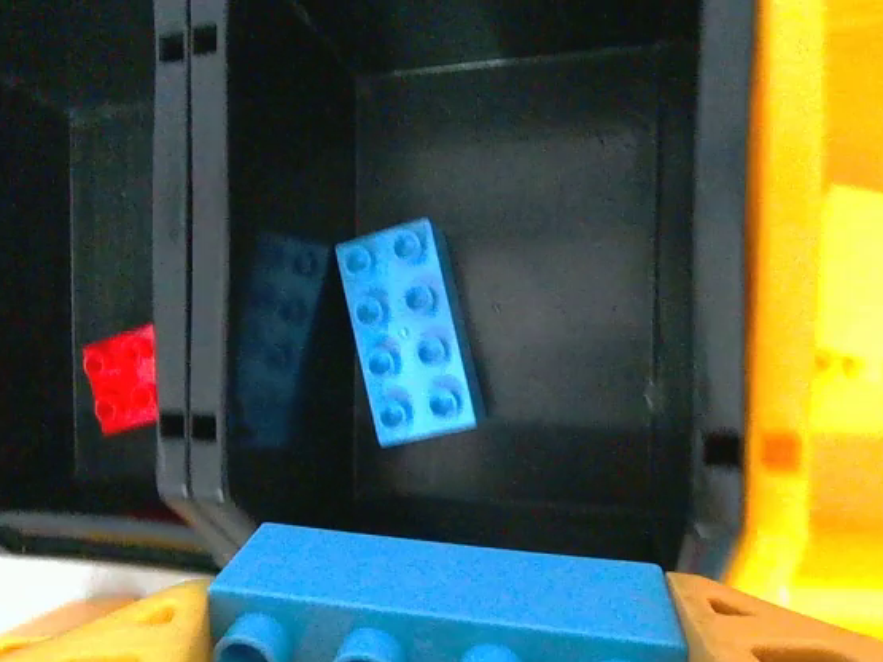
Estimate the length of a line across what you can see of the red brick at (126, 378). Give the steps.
Real size ≈ 3.5 cm
Edges: (114, 334), (139, 427)
Apparent size = √((139 − 114)² + (427 − 334)²) = 96 px
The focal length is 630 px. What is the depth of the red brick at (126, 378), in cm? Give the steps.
Distance from the camera = focal length × real size ÷ apparent size = 630 × 3.5 ÷ 96 = 23.0 cm
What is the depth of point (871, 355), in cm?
14.9
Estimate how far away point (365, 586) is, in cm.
8.1
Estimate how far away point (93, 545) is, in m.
0.211
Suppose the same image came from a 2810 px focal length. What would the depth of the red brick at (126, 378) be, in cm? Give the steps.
Distance from the camera = focal length × real size ÷ apparent size = 2810 × 3.5 ÷ 96 = 102.4 cm
